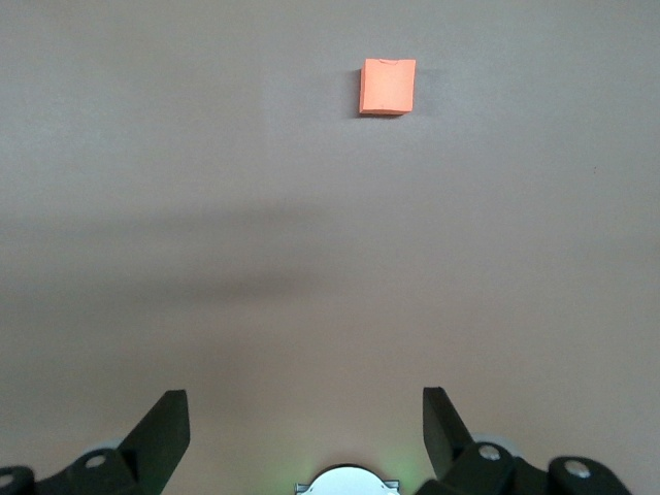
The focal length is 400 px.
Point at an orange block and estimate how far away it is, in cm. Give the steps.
Position in the image: (388, 79)
Edge pixels: (386, 113), (388, 59)
Size in the image = √((388 − 386)² + (113 − 59)²) = 54 px
Real size ≈ 6.4 cm
Distance = focal length × real size / size in the image = 400 × 6.4 / 54 = 47.4 cm
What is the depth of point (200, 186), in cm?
58.5
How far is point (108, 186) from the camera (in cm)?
58.6
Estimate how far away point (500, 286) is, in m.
0.62
